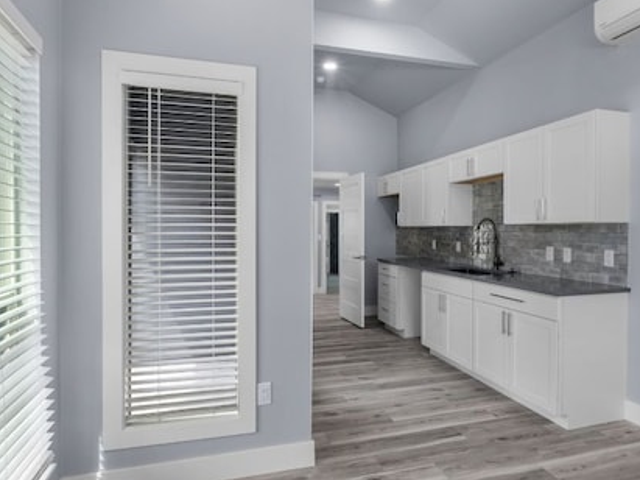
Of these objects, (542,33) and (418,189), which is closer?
(542,33)

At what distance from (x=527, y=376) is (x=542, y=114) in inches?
89.0

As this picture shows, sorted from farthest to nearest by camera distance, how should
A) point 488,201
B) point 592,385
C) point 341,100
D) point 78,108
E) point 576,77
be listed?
point 341,100 > point 488,201 > point 576,77 > point 592,385 > point 78,108

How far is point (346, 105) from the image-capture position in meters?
6.69

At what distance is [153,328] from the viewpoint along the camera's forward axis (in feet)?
7.53

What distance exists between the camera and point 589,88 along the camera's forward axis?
3.36 m

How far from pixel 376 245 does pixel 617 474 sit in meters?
4.65

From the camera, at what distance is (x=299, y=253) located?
247cm

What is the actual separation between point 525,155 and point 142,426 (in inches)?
131

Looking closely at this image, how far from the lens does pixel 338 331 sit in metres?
5.81

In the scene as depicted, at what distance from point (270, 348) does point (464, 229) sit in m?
3.52

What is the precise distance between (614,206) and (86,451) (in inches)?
136

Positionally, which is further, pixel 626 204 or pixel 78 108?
pixel 626 204

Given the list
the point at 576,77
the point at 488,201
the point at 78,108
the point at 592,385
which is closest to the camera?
the point at 78,108

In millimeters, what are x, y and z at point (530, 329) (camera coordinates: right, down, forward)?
(1512, 642, 3137)

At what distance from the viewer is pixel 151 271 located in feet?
7.51

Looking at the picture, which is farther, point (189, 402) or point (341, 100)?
point (341, 100)

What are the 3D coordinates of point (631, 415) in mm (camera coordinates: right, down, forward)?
(2146, 1206, 2969)

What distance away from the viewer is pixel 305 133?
8.07 feet

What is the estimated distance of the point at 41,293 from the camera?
6.46 feet

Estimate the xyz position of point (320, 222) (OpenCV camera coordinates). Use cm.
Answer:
(3, -38, 961)

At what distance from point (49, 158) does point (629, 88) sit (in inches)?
140

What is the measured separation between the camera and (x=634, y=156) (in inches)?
117
